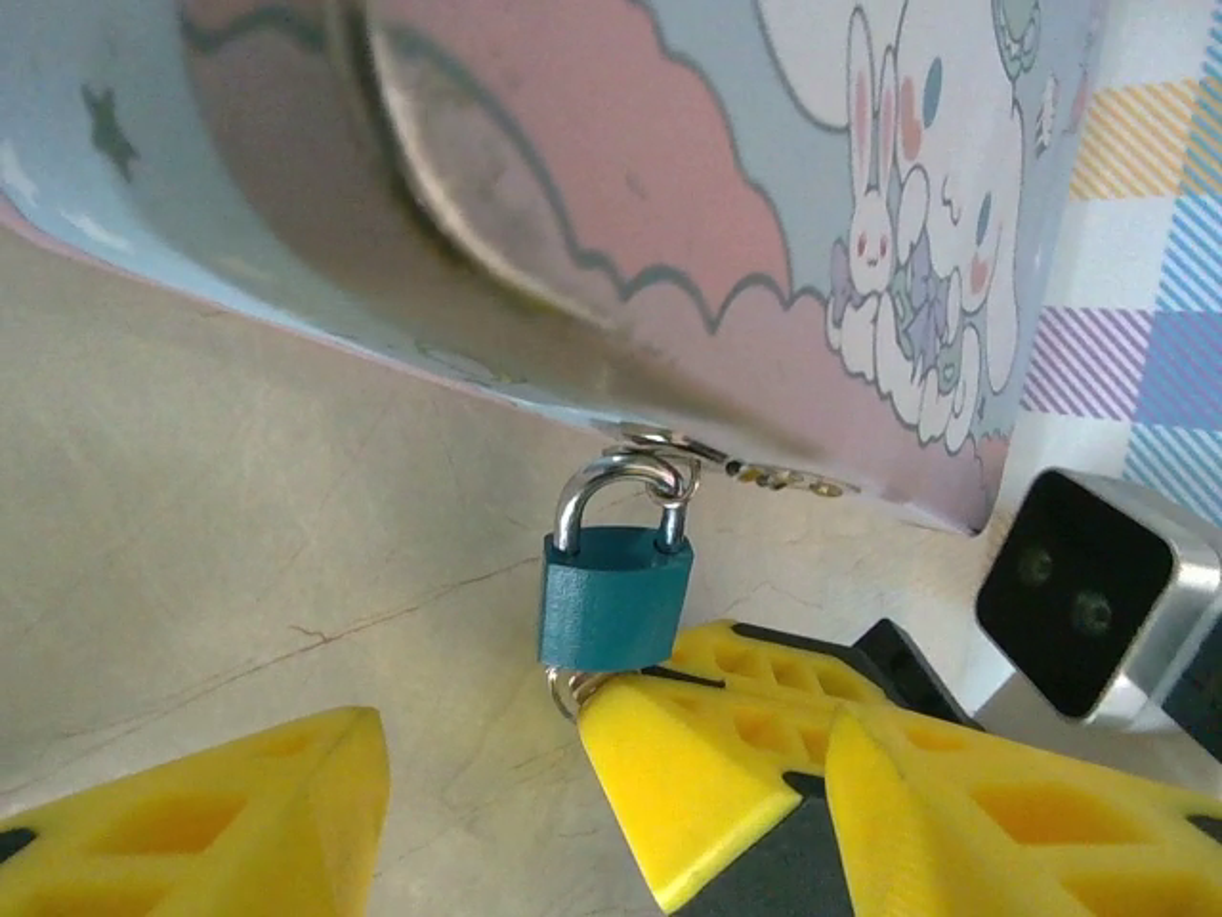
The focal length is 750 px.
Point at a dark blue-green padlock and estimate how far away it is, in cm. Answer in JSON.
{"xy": [613, 577], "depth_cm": 12.1}
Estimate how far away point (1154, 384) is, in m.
0.581
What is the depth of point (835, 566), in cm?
31.1
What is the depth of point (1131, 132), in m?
0.594
